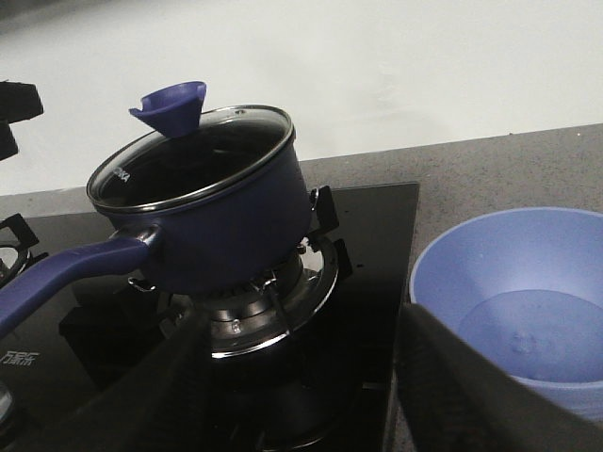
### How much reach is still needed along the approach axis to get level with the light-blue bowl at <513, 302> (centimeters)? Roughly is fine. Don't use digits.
Nineteen centimetres

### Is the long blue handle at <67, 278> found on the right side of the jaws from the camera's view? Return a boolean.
False

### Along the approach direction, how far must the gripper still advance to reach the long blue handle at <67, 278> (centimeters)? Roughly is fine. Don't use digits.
Thirteen centimetres

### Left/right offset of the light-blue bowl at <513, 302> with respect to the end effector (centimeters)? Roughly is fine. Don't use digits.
Right by fifteen centimetres

